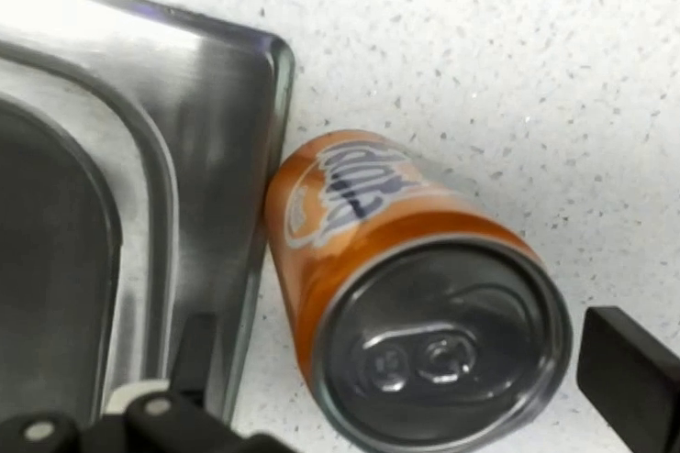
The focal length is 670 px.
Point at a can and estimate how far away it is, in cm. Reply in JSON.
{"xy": [429, 319], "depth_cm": 13.5}
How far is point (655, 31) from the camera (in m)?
0.219
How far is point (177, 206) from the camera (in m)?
0.230
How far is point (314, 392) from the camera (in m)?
0.141
